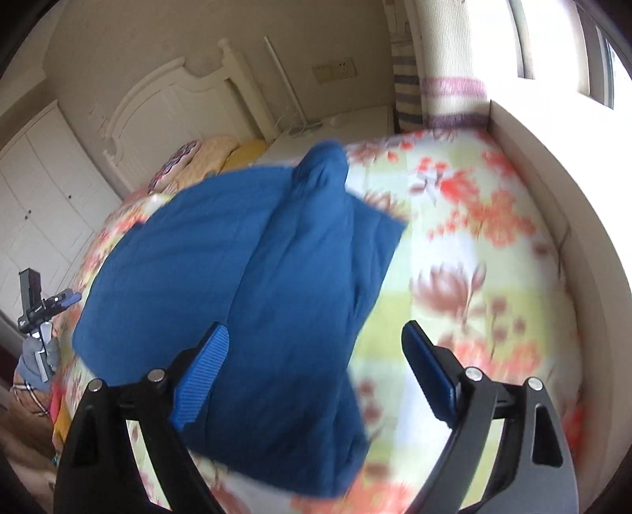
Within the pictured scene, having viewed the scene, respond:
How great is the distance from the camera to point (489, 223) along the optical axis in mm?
189

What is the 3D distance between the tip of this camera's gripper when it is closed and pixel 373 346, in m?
0.064

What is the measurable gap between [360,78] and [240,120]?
59.5 centimetres

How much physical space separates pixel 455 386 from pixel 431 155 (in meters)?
0.304

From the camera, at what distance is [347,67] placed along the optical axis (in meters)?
0.740

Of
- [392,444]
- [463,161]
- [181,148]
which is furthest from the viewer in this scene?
[181,148]

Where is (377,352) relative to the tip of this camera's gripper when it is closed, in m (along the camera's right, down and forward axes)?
(0.044, 0.031, 0.036)

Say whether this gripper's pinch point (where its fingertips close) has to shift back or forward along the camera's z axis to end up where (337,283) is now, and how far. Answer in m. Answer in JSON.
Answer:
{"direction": "forward", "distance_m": 0.042}

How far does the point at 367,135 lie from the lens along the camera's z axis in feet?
2.277

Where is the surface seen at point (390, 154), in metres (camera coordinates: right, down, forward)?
(0.107, -0.152, 0.313)

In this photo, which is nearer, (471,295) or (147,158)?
(471,295)

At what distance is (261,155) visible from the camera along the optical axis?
0.938m

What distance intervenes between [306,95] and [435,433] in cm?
112.6

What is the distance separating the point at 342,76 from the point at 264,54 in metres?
0.352

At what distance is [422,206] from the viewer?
0.234 m

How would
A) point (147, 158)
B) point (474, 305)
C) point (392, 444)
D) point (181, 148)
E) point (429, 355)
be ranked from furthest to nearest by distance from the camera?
point (147, 158) → point (181, 148) → point (474, 305) → point (392, 444) → point (429, 355)

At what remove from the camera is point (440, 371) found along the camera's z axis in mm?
71

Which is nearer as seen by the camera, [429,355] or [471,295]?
[429,355]

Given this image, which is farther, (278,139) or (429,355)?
(278,139)

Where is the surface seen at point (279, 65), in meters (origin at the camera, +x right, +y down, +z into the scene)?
(-0.148, -0.806, 0.762)

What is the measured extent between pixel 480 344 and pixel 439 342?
1.27 inches

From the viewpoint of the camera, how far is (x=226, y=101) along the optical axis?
36.38 inches

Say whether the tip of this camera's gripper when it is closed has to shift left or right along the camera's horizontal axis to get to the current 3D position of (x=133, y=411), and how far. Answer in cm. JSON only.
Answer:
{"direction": "left", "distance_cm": 6.2}

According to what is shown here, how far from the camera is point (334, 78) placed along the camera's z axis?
0.792 metres

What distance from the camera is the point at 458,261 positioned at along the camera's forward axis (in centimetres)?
18.2

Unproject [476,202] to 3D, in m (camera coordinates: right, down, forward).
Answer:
(0.169, -0.060, 0.209)

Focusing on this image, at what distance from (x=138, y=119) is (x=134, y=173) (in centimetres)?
55.1
